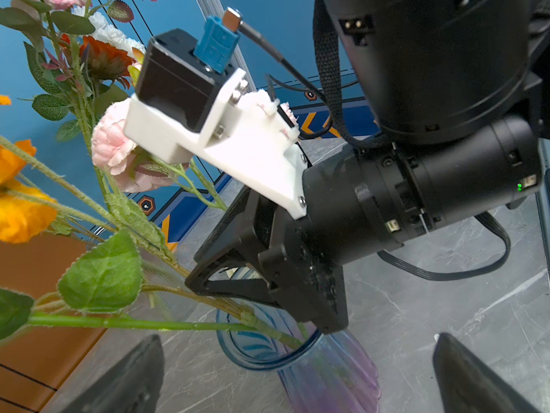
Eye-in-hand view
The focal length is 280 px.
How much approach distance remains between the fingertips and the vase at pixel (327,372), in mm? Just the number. 90
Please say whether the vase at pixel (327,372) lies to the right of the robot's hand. yes
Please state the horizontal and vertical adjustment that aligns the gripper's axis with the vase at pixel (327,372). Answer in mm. right 27, down 155
